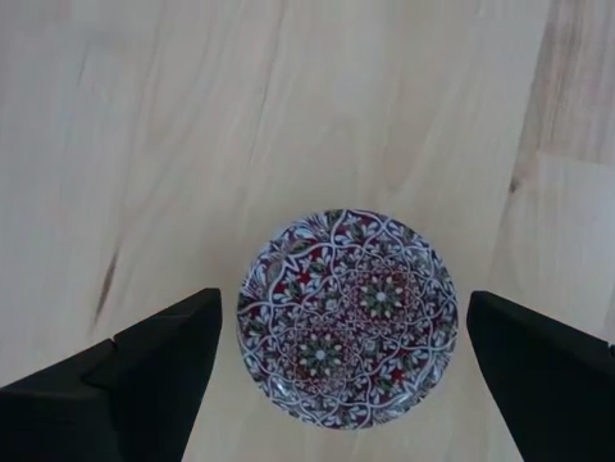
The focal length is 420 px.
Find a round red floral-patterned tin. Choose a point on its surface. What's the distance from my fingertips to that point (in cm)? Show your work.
Where the fingertips would meet: pixel (343, 308), depth ≈ 11.0 cm
Round red floral-patterned tin: pixel (347, 302), depth ≈ 10.8 cm
Forward = object depth - fingertip depth = 10.8 - 11.0 = -0.2 cm
Right of the fingertips ≈ 0.1 cm
Down from the fingertips ≈ -0.2 cm
Straight-line distance = √(forward² + right² + down²) = √((-0.2)² + 0.1² + (-0.2)²) = 0.3 cm
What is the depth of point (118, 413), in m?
0.06
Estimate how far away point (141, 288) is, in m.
0.15
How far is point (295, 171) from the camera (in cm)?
14.8
